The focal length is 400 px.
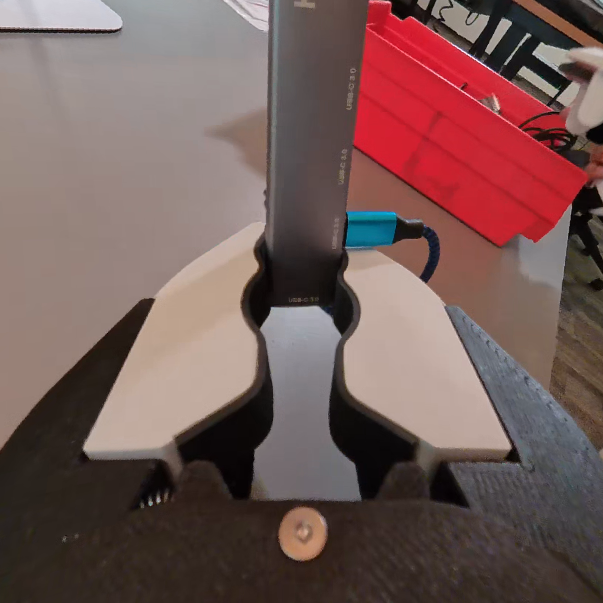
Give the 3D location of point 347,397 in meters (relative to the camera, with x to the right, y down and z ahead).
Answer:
(0.008, 0.017, 0.074)

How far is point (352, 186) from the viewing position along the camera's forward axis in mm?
365

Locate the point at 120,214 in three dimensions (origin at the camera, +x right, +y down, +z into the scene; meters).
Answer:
(-0.106, -0.052, 0.234)

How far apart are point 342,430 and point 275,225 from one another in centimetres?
5.3

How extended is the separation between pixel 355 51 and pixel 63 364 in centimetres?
16.6

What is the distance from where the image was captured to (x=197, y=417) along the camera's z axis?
7.1 cm

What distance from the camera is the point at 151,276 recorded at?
21.8 cm

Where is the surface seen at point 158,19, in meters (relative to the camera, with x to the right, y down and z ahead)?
(-0.156, -0.307, 0.409)

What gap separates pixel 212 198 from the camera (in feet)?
0.903

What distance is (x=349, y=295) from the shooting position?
9.8 cm

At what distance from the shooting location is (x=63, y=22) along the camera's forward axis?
1.058 ft

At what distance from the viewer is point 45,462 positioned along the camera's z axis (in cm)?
6.6

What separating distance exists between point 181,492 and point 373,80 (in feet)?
1.272

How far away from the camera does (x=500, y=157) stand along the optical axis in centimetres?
34.9

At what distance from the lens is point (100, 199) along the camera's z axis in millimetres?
234
